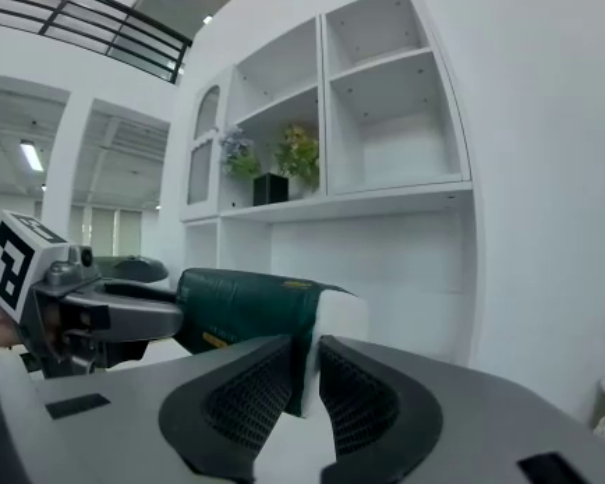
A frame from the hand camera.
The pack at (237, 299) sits 12.6 cm from the camera.
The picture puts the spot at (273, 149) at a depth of 79.9 cm.
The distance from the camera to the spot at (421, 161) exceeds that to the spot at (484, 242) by 25.3 cm.
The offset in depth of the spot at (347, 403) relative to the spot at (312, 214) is -54.6 cm.
